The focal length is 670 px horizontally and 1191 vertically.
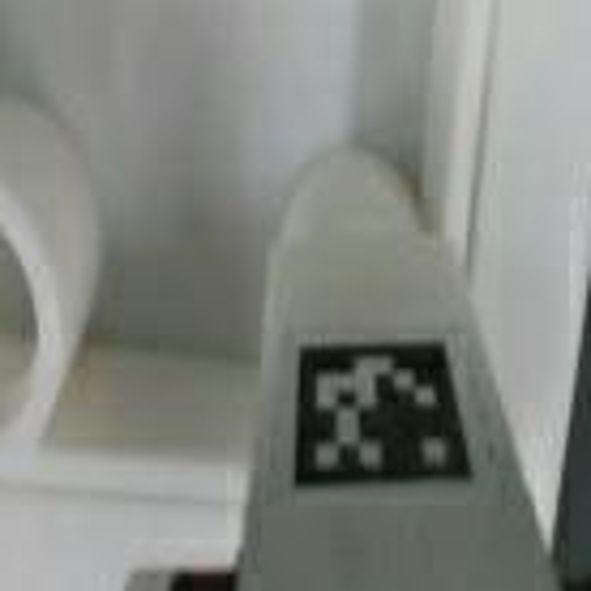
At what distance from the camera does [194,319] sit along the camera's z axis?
0.147m

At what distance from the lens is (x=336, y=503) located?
0.228 feet

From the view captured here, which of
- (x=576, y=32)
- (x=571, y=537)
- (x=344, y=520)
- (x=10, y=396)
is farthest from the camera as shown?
(x=571, y=537)

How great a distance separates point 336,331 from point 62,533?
0.219 feet

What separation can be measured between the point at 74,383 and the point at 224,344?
30 millimetres

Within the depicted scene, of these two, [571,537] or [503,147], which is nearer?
[503,147]

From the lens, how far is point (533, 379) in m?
0.122

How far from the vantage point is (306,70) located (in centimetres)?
13.5

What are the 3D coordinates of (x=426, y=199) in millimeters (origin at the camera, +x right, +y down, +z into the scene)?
(26, -11, 133)

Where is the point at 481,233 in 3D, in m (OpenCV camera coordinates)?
(0.032, -0.006, 0.116)

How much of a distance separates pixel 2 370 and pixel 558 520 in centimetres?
12.5

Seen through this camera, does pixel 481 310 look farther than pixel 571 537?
No

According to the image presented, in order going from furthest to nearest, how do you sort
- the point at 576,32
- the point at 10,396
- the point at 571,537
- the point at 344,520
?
the point at 571,537 > the point at 10,396 > the point at 576,32 > the point at 344,520

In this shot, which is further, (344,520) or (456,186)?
(456,186)

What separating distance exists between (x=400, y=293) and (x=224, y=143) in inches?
2.24

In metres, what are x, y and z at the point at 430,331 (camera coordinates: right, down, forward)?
(0.017, 0.003, 0.087)

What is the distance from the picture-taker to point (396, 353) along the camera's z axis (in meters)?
0.084

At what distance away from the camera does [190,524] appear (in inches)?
5.06

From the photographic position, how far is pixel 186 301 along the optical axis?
0.478ft

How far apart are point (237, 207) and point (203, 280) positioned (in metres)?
0.012

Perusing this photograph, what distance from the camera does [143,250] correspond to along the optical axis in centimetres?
14.3

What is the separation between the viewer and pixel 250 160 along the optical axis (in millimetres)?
139

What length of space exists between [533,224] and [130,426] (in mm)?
78
